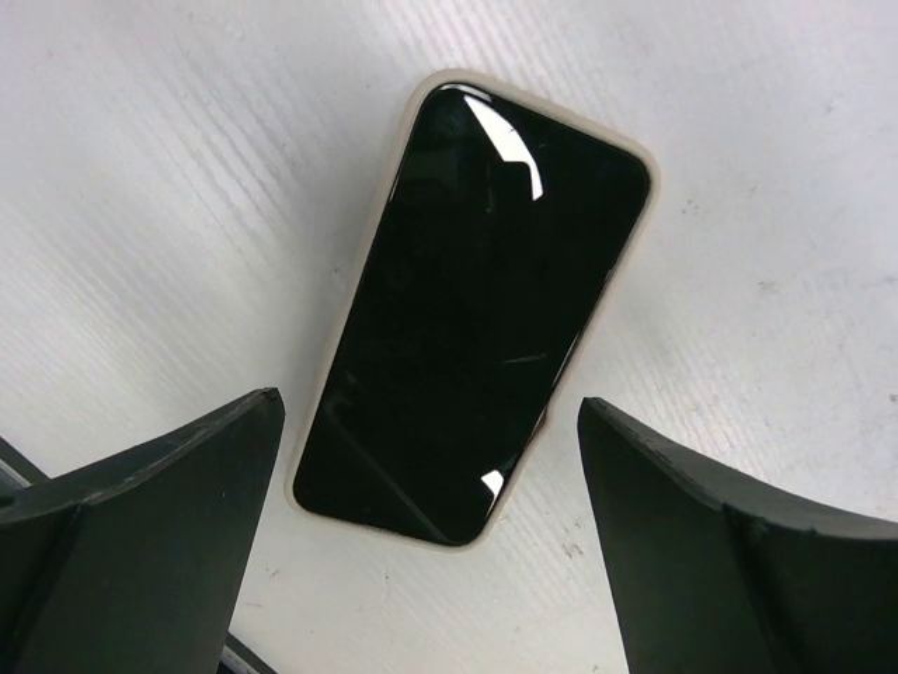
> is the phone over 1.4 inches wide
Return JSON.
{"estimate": true}
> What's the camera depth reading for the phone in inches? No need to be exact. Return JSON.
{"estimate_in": 6}
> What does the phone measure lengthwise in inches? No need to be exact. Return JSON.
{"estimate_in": 6}
